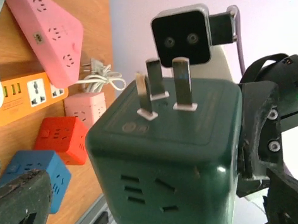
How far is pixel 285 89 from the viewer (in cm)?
23.4

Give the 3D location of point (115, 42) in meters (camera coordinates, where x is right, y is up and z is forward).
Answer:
(-0.104, 0.214, 0.755)

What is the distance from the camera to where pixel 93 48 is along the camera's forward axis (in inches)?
23.00

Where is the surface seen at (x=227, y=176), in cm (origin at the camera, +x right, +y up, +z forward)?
(2.5, -2.1, 8.0)

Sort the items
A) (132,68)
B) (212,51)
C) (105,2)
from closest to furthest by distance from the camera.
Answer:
(212,51) < (105,2) < (132,68)

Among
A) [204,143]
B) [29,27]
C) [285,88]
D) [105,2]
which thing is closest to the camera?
[204,143]

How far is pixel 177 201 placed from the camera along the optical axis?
0.293ft

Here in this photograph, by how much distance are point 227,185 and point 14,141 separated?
1.073 ft

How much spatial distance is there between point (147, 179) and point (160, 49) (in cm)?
12.8

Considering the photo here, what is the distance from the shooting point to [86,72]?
531 mm

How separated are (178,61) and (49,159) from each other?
0.897ft

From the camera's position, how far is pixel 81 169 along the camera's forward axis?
20.21 inches

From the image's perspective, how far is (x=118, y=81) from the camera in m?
0.741

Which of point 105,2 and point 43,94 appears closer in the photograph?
point 43,94

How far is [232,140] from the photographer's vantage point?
0.084 m

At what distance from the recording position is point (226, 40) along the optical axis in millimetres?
181

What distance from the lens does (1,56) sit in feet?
1.031

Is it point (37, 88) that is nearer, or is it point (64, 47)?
point (37, 88)

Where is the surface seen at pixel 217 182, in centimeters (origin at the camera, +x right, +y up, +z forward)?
(2.2, -2.2, 7.9)

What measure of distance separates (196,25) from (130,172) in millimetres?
127

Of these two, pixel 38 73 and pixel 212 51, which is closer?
pixel 212 51

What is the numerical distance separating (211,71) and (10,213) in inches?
6.26

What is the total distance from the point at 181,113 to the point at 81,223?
48.5cm
